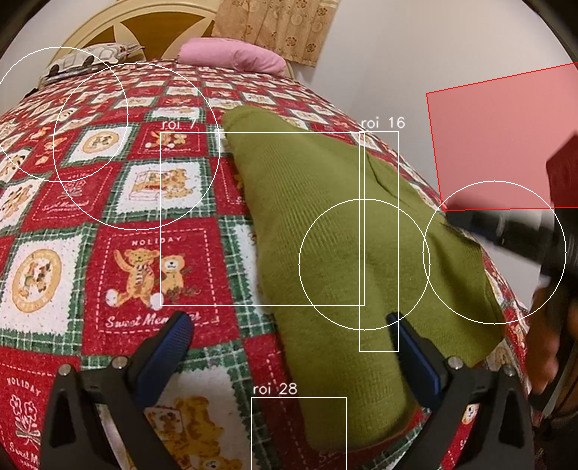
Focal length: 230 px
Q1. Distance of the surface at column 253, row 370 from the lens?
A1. 100 mm

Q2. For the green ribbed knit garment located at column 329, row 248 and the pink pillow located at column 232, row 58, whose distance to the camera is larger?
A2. The pink pillow

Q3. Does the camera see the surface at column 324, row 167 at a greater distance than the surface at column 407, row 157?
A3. No

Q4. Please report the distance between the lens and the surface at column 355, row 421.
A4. 66 mm

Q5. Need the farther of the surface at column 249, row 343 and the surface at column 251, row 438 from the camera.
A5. The surface at column 249, row 343

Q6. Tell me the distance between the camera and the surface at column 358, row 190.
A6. 147 mm

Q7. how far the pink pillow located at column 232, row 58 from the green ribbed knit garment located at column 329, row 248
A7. 1130 mm

